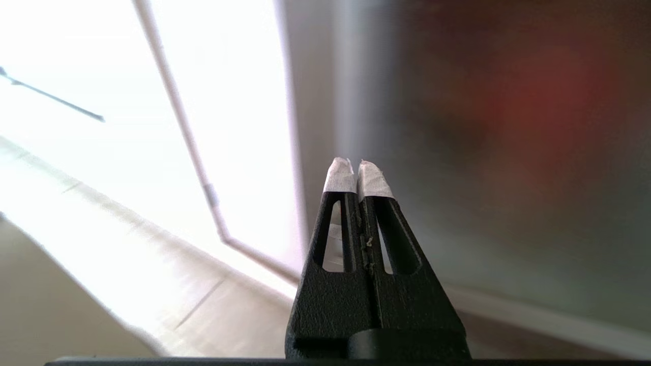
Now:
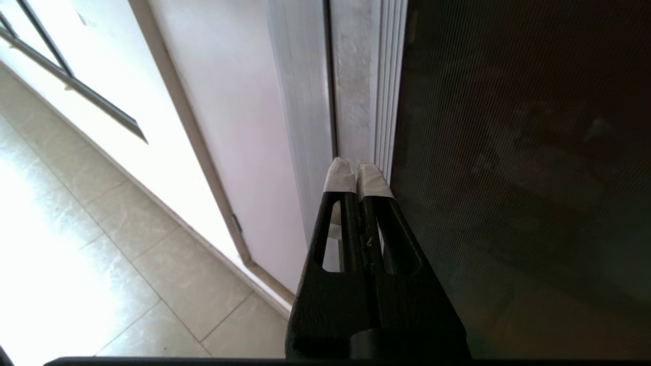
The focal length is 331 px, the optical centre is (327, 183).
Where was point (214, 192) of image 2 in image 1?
[192, 159]
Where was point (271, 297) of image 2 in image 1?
[247, 276]
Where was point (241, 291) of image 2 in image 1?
[215, 275]
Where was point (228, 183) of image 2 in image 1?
[208, 146]
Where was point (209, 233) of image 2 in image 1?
[181, 215]
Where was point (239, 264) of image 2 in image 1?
[213, 244]
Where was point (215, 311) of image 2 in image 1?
[189, 297]
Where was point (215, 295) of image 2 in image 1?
[189, 281]
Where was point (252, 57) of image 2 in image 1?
out of view
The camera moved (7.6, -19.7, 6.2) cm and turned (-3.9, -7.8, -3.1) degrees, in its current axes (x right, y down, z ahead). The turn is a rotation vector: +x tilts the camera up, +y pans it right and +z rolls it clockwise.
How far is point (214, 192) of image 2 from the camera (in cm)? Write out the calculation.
Same point in image 1: (192, 159)
Lens distortion: small
Corrected for the turn = (192, 159) rotated by (3.9, 7.8, 3.1) degrees = (243, 132)
Disparity in y = 132 − 192 = -60 px
Pixels from centre = 132 − 183 = -51 px
Depth = (focal length × move down − pixels from centre × move ahead) ÷ disparity = (331 × (-19.7) − (-51) × 6.2) ÷ (-60) = (-6520.7 − (-316.2)) ÷ (-60) = -6204.5 ÷ (-60) = 103.4 cm
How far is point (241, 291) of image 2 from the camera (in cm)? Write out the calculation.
Same point in image 1: (215, 275)
Lens distortion: small
Corrected for the turn = (215, 275) rotated by (3.9, 7.8, 3.1) degrees = (261, 244)
Disparity in y = 244 − 291 = -47 px
Pixels from centre = 244 − 183 = 61 px
Depth = (focal length × move down − pixels from centre × move ahead) ÷ disparity = (331 × (-19.7) − 61 × 6.2) ÷ (-47) = (-6520.7 − 378.2) ÷ (-47) = -6898.9 ÷ (-47) = 146.8 cm
